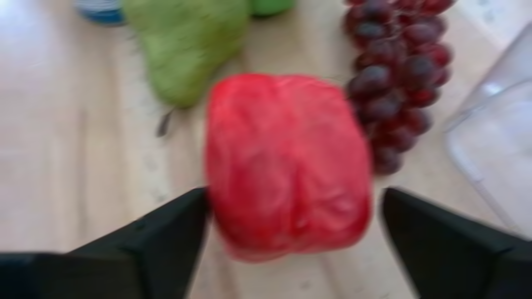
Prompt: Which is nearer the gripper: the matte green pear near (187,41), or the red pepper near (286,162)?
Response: The red pepper

